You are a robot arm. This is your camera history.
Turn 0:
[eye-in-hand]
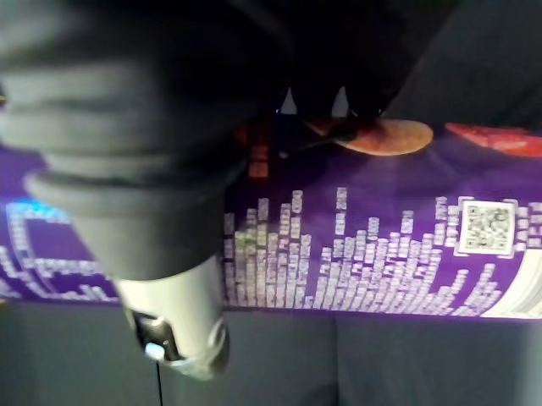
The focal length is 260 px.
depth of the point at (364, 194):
3 inches.
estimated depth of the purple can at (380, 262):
3 inches.
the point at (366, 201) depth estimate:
3 inches.
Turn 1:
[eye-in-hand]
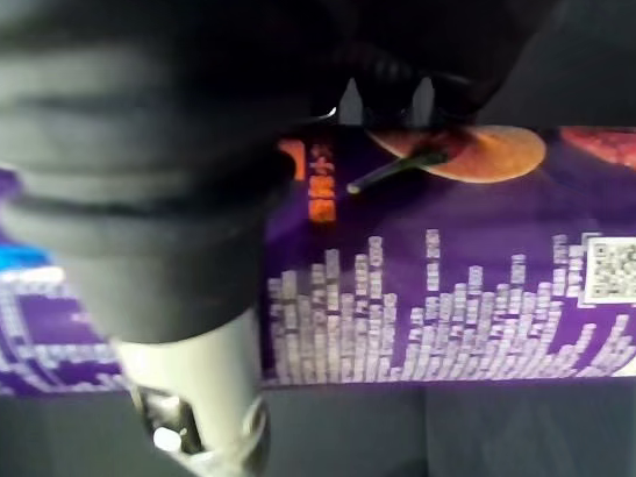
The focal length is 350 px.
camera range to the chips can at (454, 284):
3 inches.
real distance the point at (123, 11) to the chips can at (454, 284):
3 inches.
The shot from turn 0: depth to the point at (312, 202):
3 inches.
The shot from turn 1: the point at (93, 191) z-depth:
2 inches.
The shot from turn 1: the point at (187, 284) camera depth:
2 inches.
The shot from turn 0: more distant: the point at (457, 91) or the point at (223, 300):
The point at (457, 91).
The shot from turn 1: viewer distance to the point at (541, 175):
3 inches.
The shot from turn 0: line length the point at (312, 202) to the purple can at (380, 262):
1 inch.
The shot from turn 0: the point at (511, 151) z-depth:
3 inches.
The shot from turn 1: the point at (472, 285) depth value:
3 inches.
